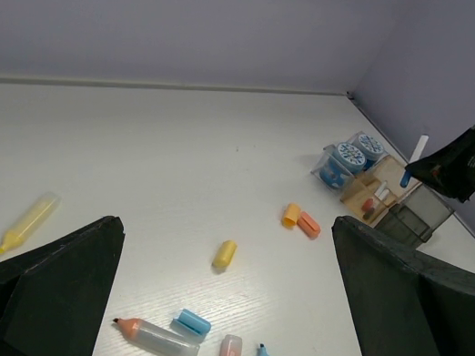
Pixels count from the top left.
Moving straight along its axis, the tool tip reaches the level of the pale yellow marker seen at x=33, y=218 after 6.4 inches.
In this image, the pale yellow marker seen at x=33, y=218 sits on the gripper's left.
